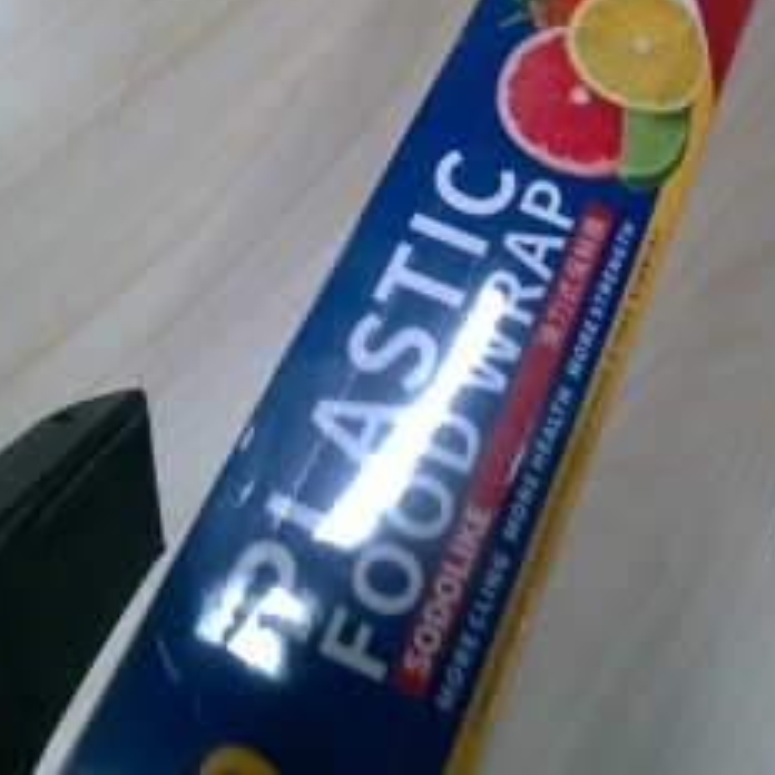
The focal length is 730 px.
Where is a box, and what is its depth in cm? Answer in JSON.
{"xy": [319, 659], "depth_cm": 9.8}
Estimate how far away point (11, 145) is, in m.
0.171
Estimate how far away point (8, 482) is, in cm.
7.0
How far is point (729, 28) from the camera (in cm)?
14.3
